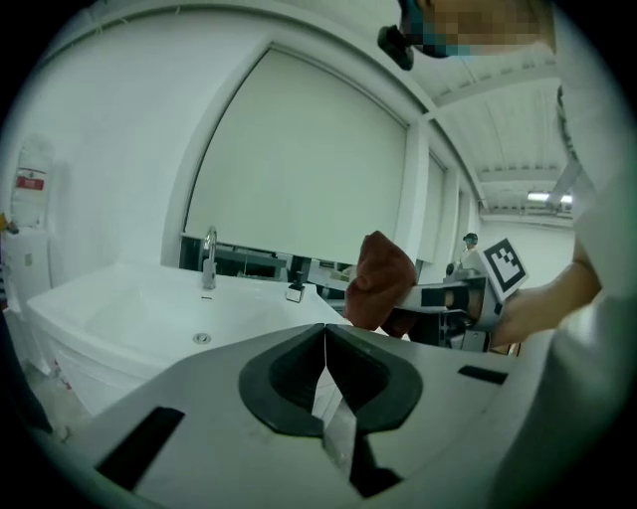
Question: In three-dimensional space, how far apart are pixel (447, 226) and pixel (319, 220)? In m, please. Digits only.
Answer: 1.938

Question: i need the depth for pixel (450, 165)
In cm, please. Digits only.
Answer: 163.9

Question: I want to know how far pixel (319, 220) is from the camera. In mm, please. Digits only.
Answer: 973

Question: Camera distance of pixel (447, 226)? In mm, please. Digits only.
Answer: 1732

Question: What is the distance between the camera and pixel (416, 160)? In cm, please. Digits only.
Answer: 121.7

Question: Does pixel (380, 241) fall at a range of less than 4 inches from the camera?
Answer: no

